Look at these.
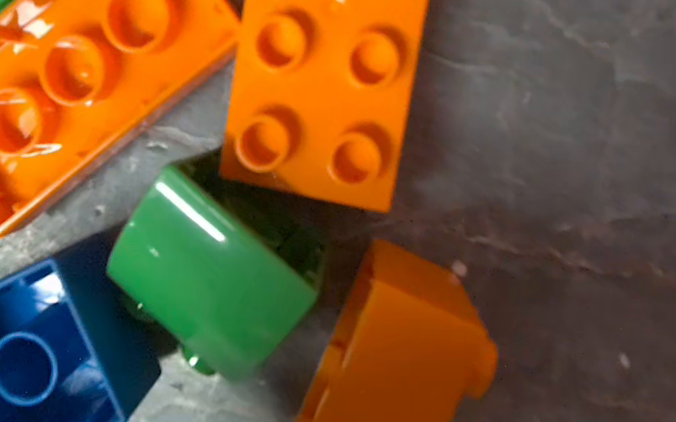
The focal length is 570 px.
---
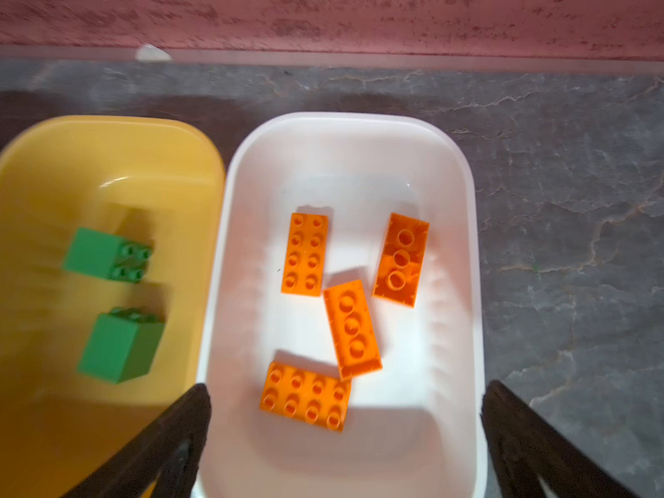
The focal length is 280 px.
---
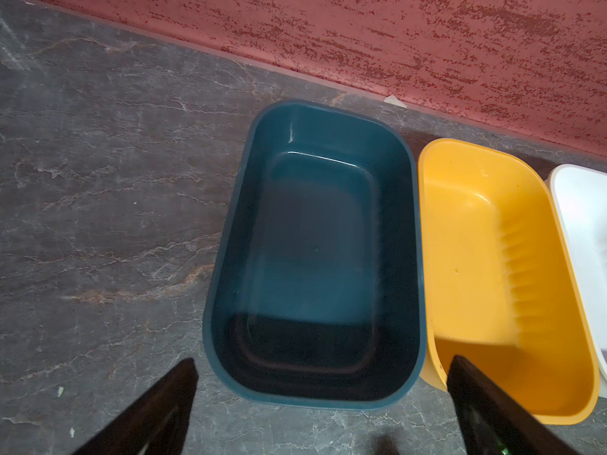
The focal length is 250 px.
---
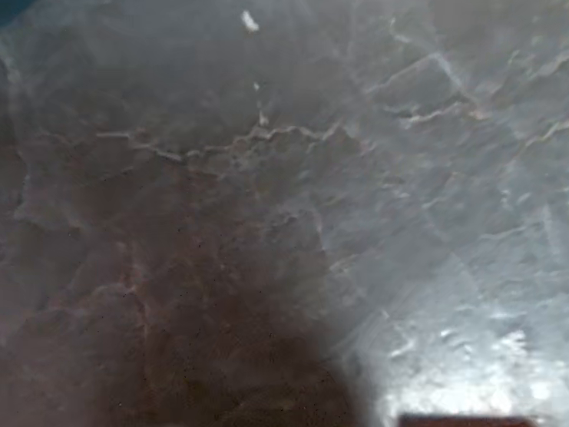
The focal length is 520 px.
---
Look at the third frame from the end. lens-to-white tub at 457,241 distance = 186 mm.
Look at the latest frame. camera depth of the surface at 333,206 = 103 mm.
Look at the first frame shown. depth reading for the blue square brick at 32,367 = 112 mm.
